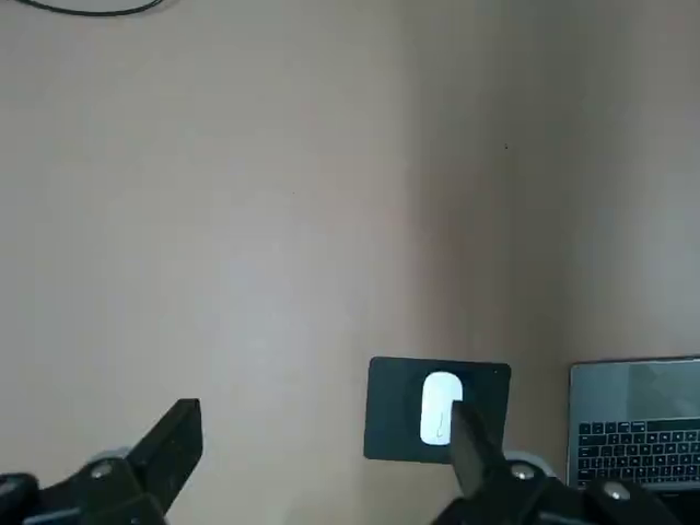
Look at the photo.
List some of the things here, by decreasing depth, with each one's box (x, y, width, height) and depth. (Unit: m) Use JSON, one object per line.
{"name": "silver laptop", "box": [567, 358, 133, 133], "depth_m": 0.627}
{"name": "black mouse pad", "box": [364, 357, 147, 107], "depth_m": 0.626}
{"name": "white computer mouse", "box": [420, 372, 43, 73], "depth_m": 0.626}

